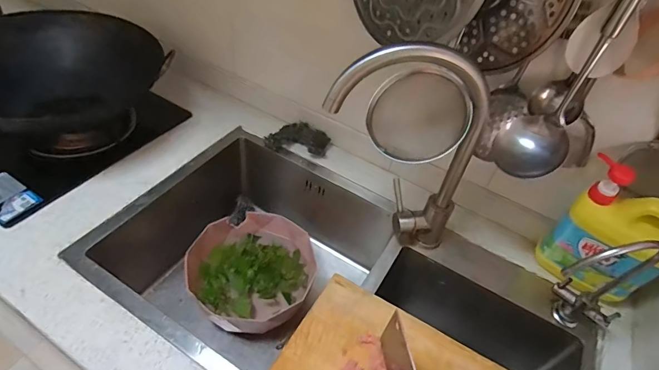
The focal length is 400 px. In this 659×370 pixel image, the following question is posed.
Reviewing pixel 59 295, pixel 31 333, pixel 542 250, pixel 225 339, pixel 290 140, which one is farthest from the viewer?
pixel 31 333

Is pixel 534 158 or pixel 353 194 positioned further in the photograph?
pixel 353 194

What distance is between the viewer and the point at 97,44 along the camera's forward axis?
0.860 m

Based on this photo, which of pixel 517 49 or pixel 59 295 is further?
pixel 59 295

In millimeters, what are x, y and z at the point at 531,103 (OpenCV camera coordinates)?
(284, -115, 558)

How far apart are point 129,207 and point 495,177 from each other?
2.121 feet

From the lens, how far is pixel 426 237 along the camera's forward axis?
0.677 m

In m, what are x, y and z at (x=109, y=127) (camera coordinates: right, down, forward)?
(-0.434, -0.114, 0.782)

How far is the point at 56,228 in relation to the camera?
0.635 metres

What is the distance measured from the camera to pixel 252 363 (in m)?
0.719

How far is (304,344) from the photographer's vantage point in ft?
1.779

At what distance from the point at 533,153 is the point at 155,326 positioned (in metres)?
0.566

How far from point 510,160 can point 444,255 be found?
8.91 inches

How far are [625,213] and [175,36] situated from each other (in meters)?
1.713

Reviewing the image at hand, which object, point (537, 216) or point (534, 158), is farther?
point (537, 216)

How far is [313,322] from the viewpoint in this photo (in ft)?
1.847

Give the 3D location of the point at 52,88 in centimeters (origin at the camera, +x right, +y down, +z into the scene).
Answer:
(-59.4, -20.8, 85.1)

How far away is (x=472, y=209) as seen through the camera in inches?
29.85

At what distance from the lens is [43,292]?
56.5 cm

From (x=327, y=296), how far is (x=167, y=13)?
4.947 ft

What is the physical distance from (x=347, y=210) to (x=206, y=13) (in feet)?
4.299

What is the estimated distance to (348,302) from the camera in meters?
0.592

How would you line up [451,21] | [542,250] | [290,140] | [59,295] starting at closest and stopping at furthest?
[451,21]
[59,295]
[542,250]
[290,140]
